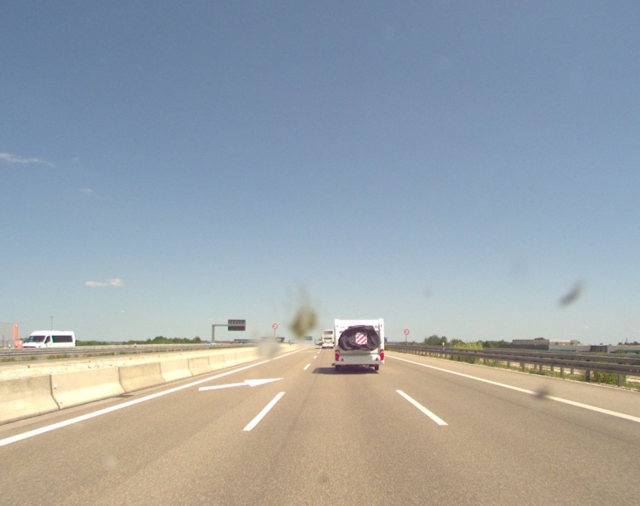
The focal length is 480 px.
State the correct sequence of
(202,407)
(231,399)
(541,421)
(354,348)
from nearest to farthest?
1. (541,421)
2. (202,407)
3. (231,399)
4. (354,348)

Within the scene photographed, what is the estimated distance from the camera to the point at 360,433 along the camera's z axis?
7.34m

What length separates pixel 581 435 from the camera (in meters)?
6.99

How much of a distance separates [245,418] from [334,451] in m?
3.37

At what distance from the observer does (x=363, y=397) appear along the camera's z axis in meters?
12.2

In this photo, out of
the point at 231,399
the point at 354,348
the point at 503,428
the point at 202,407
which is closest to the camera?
the point at 503,428

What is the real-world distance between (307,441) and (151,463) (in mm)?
2284

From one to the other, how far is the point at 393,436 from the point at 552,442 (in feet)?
7.60

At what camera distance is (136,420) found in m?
8.94

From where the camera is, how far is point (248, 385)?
16.3m

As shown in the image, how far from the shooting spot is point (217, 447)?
21.5ft

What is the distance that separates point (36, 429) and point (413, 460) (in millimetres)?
6717

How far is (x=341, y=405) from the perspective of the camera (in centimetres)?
1074

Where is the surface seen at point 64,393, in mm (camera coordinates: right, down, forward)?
(-6105, 3311, 11048)

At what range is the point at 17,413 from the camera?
9172 millimetres

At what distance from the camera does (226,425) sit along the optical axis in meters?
8.30

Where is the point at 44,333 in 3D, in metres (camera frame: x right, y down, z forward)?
(-29.13, 8.54, 50.16)

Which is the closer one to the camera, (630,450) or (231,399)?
(630,450)

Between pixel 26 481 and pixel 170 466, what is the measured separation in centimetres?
152

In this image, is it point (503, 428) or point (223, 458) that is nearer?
point (223, 458)

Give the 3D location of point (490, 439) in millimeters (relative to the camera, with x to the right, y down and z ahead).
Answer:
(2581, 2767, 6816)

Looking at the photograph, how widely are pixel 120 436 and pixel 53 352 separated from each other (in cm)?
4068

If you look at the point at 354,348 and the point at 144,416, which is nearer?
the point at 144,416
